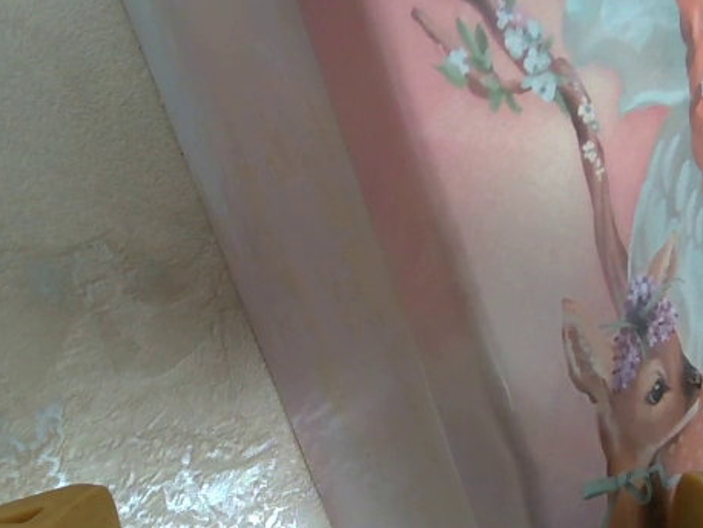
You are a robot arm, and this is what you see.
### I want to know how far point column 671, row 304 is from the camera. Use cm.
Approximately 8.9 centimetres

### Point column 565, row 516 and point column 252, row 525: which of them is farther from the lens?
Point column 252, row 525

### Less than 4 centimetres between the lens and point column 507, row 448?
Nope

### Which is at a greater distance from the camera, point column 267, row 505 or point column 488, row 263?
Point column 267, row 505

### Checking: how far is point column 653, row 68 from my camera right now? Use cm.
Approximately 8.7 centimetres

